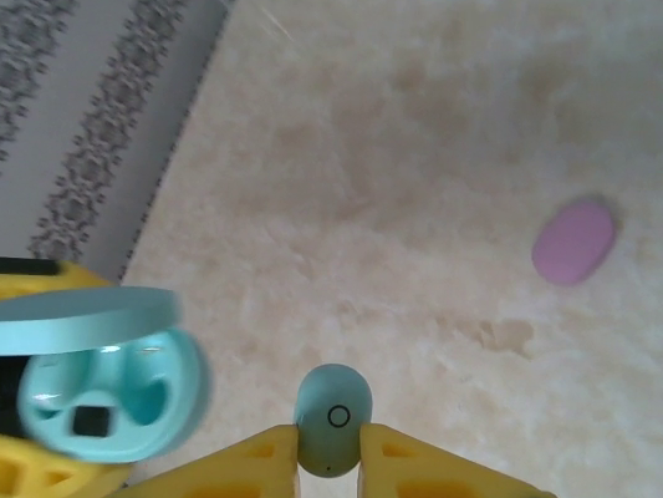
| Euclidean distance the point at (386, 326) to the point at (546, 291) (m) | 0.133 |
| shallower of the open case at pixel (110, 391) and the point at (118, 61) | open case at pixel (110, 391) |
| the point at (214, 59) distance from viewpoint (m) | 0.721 |
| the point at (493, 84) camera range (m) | 0.440 |
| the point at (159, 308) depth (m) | 0.123 |
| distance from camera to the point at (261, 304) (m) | 0.511 |
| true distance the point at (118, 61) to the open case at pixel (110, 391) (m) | 0.679 |
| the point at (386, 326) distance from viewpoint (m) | 0.421 |
